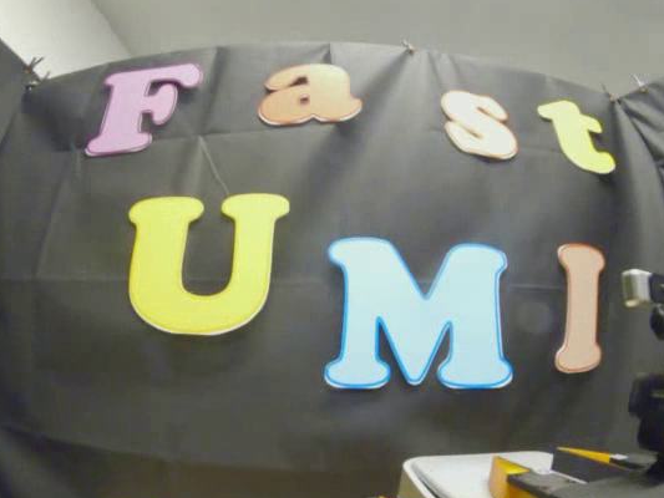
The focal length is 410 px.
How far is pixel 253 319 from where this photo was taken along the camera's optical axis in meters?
0.764

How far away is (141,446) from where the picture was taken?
643mm

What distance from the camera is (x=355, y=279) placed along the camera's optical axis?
789mm

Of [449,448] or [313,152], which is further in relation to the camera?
[313,152]

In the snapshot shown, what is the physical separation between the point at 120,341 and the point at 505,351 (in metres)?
0.796

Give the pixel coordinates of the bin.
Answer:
(457,491)

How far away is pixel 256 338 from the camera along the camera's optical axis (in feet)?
2.466

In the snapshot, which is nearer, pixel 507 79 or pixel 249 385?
pixel 249 385

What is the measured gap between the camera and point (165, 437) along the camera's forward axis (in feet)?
2.156

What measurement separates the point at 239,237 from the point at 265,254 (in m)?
0.070

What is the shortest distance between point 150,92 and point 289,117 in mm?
407

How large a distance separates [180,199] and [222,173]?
119mm

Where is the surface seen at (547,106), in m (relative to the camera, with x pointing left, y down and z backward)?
(-0.616, -0.492, -0.953)

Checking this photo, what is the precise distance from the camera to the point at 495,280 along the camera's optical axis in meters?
0.786

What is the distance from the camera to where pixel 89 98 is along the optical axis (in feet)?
3.067

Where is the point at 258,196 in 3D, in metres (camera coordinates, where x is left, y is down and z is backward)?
(0.156, -0.135, -0.858)

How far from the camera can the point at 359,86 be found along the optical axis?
1.012 m

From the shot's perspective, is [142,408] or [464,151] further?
[464,151]
